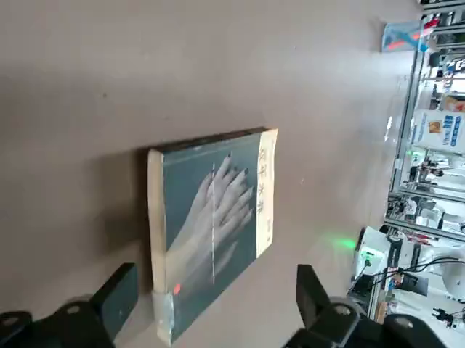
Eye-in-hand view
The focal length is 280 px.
Relative to the gripper, the book @ <211, 225> is on the left.
The approach-axis offset between the TCP and the book @ <211, 225> is 0.106 m.
